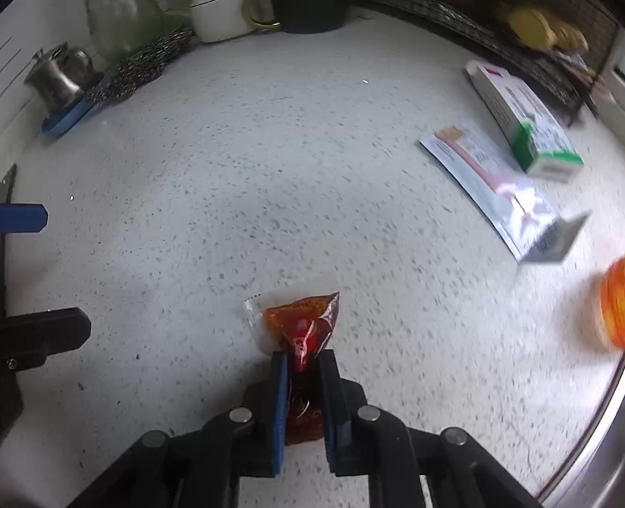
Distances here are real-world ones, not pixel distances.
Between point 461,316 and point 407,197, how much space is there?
0.074 m

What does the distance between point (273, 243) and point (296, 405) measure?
0.085 m

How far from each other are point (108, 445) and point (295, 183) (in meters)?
0.208

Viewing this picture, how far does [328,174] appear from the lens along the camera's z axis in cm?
16.7

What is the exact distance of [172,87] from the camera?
0.243 metres

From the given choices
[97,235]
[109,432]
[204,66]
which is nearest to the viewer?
[109,432]

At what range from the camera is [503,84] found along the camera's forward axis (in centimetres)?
17.2

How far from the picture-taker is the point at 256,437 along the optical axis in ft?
0.220

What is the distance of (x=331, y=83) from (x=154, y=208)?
0.172 metres

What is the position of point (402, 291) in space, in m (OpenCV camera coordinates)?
(0.045, 0.018, 0.136)

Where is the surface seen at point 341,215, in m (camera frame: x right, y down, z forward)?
(0.016, -0.021, 0.155)

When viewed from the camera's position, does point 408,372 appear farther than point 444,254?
No

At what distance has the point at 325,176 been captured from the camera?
0.167m

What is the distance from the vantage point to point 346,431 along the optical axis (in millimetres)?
68

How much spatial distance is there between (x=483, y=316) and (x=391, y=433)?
9.3cm

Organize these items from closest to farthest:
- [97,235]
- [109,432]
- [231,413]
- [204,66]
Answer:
[231,413] → [109,432] → [97,235] → [204,66]

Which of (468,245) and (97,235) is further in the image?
(97,235)

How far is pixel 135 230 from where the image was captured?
0.170m

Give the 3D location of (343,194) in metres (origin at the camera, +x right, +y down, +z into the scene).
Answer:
(0.018, -0.034, 0.161)

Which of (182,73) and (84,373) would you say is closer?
(84,373)

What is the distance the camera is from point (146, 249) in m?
0.162

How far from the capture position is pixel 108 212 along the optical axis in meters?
0.182

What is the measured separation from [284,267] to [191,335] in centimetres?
6.2
